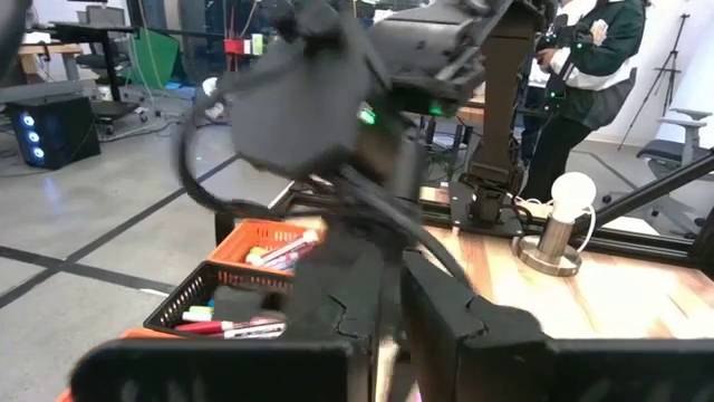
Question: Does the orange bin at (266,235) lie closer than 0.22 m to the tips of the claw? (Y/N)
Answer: N

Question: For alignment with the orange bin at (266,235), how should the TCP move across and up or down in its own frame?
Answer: left 0.148 m, down 0.168 m

